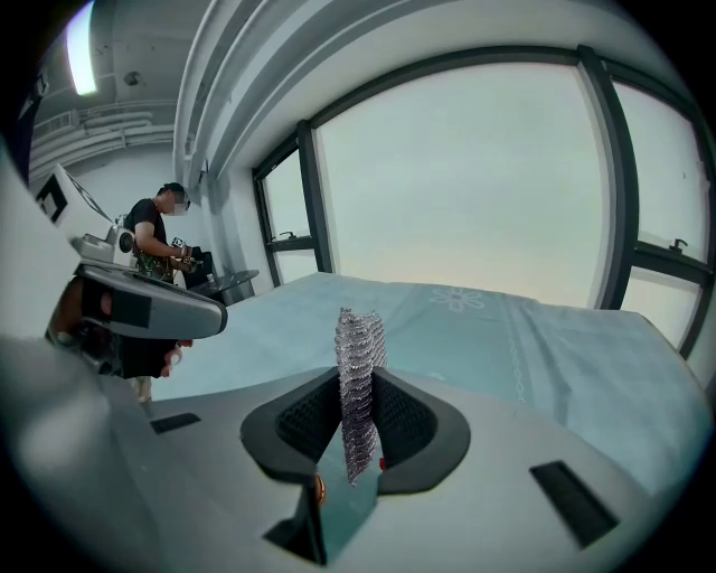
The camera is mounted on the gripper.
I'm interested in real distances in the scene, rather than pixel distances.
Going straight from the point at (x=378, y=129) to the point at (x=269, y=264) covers 1696mm.
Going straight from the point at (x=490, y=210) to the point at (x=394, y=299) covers 591mm.
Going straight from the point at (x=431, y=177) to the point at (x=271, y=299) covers 882mm.
